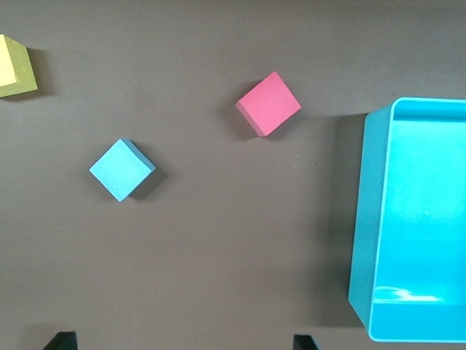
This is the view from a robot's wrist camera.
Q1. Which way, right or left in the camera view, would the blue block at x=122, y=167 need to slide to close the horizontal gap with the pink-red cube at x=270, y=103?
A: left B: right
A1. B

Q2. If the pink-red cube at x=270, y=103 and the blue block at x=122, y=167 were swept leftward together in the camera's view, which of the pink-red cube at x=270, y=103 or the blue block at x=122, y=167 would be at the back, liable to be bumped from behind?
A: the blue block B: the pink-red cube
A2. B

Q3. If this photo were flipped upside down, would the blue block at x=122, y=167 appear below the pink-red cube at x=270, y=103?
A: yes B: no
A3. B

